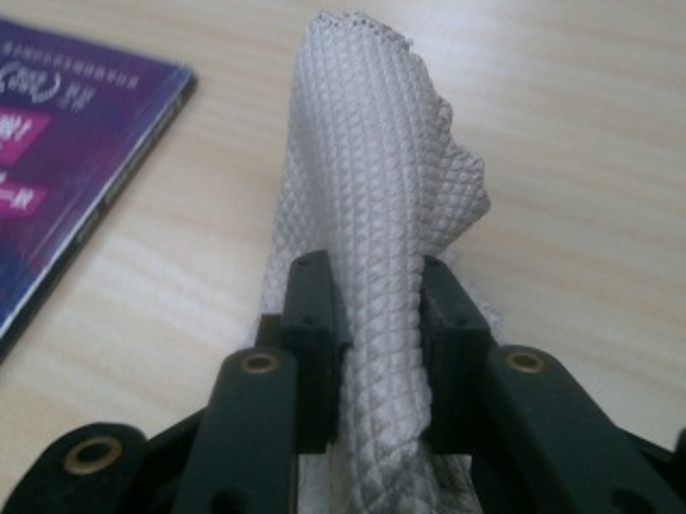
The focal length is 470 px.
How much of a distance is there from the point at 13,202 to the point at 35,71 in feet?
0.212

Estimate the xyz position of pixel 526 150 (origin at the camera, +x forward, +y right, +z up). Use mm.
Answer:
(175, 68, 39)

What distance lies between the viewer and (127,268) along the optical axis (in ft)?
0.489

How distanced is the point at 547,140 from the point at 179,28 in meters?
0.165

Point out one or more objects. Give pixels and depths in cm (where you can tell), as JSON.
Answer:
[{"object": "pale wooden desk", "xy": [618, 161], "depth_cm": 17.3}, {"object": "white cloth", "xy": [376, 204]}]

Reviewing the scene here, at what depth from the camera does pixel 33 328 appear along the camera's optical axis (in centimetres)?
13.9

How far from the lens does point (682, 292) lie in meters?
0.150

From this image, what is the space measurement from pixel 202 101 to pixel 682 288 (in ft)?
0.596

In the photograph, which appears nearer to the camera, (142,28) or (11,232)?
(11,232)

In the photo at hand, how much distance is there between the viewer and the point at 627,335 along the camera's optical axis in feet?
0.469

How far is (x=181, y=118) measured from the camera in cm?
18.0

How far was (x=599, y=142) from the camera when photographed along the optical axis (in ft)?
0.582

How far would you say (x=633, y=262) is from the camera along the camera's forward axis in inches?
6.08

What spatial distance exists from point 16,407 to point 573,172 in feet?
0.644

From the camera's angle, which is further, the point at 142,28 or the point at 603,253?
the point at 142,28

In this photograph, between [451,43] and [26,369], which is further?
[451,43]

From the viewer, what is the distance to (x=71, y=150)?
164mm

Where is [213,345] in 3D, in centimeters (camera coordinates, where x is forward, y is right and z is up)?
(13.8, -3.9, -2.7)
